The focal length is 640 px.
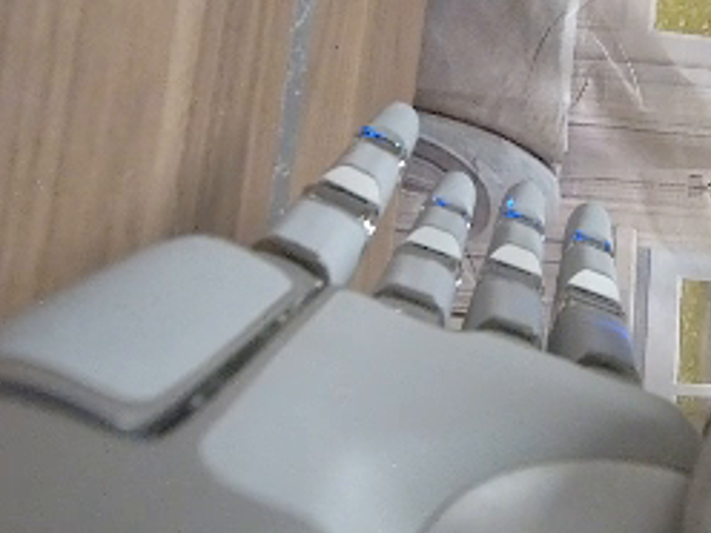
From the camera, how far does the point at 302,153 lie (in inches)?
11.09

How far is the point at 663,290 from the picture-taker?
1.630 ft

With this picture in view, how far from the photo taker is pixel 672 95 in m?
0.465

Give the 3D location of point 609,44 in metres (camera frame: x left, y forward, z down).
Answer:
(-0.203, 0.475, -0.167)

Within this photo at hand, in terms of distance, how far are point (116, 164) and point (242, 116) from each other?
6.4 centimetres

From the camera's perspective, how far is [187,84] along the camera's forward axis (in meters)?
0.187

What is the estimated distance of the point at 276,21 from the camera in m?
0.232

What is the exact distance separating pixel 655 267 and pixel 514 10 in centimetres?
23.3

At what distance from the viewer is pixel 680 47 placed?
1.498 feet

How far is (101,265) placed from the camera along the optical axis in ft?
0.547

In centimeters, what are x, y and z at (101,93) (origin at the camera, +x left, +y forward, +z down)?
(5.1, 15.5, -3.5)

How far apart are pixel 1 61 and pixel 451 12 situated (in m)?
0.430

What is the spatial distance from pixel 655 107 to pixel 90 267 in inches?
17.48

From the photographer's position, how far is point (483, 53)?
1.651 ft

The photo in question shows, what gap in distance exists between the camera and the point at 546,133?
50.2 cm

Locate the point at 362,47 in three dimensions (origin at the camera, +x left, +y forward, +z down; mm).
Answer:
(-5, 341, -107)

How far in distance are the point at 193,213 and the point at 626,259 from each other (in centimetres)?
40.1
